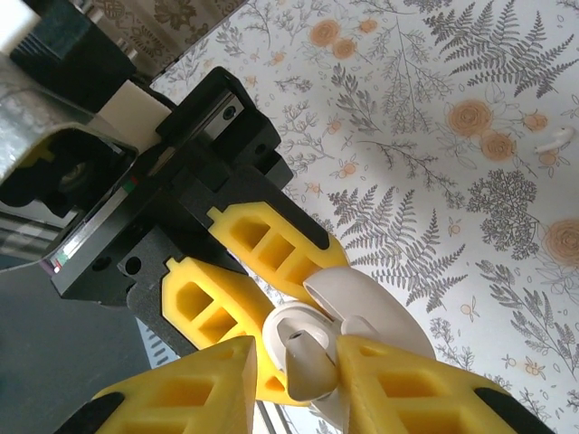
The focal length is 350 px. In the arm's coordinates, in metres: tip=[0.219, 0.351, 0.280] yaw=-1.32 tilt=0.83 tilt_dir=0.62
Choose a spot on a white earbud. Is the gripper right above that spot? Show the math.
White earbud: pixel (564, 135)
Spot straight below the gripper: (296, 351)
Offset right in the image: about 0.166 m
Offset up in the image: about 0.170 m
Image right, in the arm's axes = (cos(yaw), sin(yaw)) = (cos(-1.32), sin(-1.32)) = (0.248, -0.969)
Image up, in the arm's axes = (-sin(yaw), cos(yaw)) = (0.969, 0.248)
Move = offset right * image right + offset up * image up = 0.166 * (0.248, -0.969) + 0.170 * (0.969, 0.248) = (0.206, -0.119) m
New position = tip + move = (0.219, 0.351) + (0.206, -0.119) = (0.425, 0.232) m
Distance to move = sqrt(0.206^2 + (-0.119)^2) = 0.238 m
Lined up (within 0.02 m)? 0.238 >= 0.02, so no
